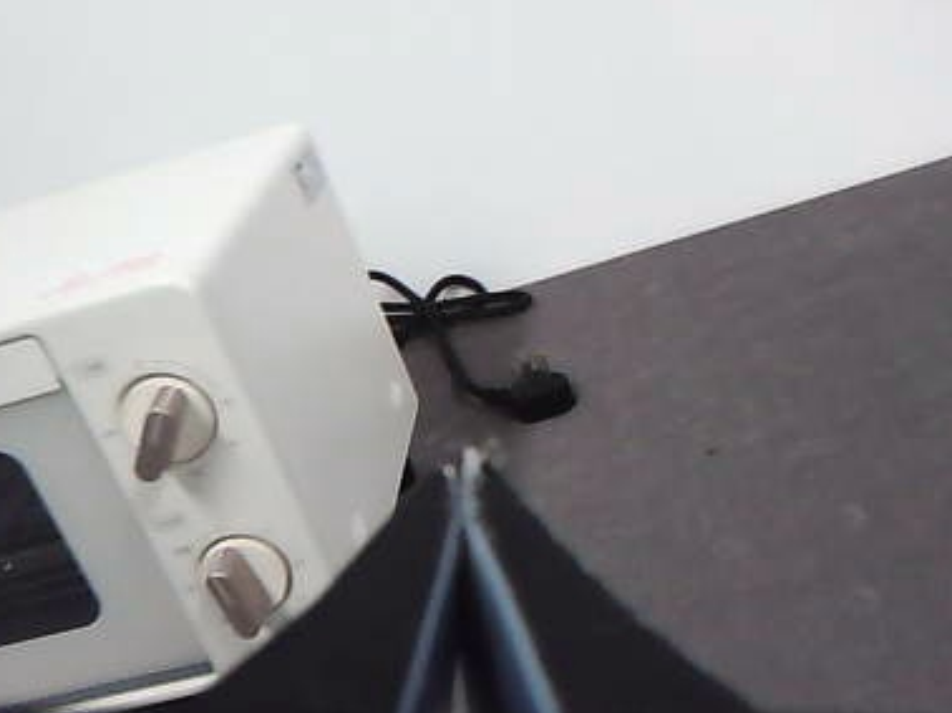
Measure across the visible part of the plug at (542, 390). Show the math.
True size ≈ 3.6 cm
Edge pixels: (515, 417), (560, 373)
Apparent size = √((560 − 515)² + (417 − 373)²) = 63 px
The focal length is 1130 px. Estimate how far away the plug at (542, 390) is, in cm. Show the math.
Distance = focal length × true size ÷ apparent size = 1130 × 3.6 ÷ 63 = 64.6 cm
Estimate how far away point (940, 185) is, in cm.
76.3
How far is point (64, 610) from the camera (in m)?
0.471
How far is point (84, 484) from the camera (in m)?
0.440
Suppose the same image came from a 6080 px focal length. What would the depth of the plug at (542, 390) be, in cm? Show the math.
Distance = focal length × true size ÷ apparent size = 6080 × 3.6 ÷ 63 = 347.4 cm
